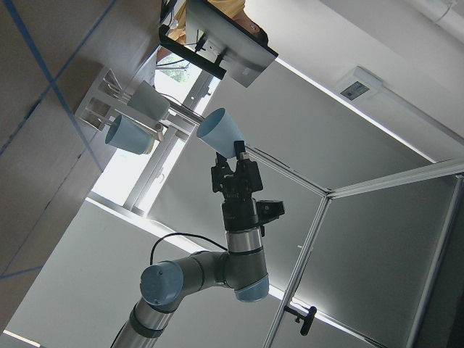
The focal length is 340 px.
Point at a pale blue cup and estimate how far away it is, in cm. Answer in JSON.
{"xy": [218, 130], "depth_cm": 69.3}
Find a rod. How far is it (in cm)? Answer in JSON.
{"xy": [309, 241], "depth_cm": 147.8}
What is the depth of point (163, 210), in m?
2.54
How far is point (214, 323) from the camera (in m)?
2.45
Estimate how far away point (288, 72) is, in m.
2.95
